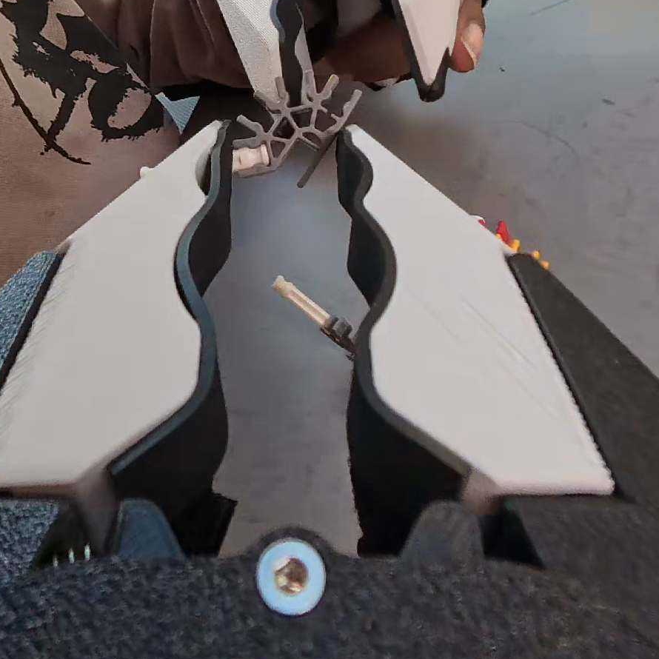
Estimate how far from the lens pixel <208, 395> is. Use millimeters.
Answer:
76 millimeters
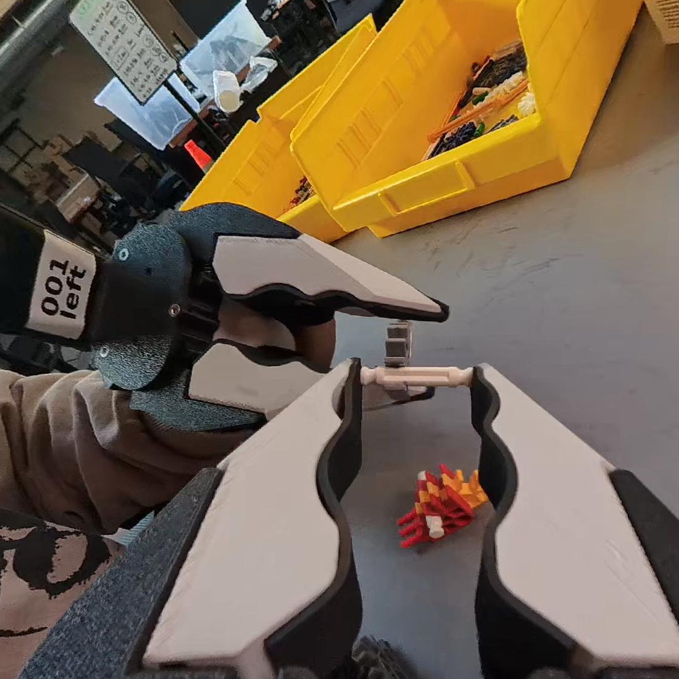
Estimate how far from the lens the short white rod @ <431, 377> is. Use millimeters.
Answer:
142 millimeters
